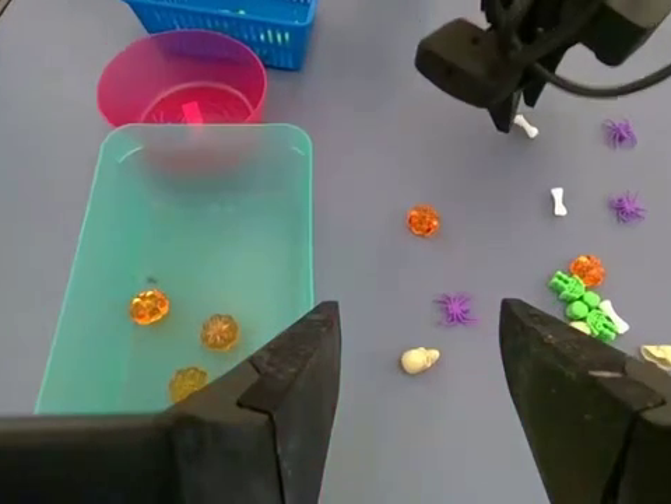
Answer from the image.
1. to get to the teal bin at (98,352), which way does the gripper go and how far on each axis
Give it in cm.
16.7cm left, 8.8cm down, 12.3cm forward
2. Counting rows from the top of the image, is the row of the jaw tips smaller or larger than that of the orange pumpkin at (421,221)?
larger
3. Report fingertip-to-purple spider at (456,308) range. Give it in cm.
21.0cm
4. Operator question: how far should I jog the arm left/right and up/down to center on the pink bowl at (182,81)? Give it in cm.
17.3cm left, 5.5cm up
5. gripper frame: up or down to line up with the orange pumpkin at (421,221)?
down
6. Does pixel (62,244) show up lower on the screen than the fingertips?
no
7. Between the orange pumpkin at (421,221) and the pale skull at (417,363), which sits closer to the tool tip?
the pale skull
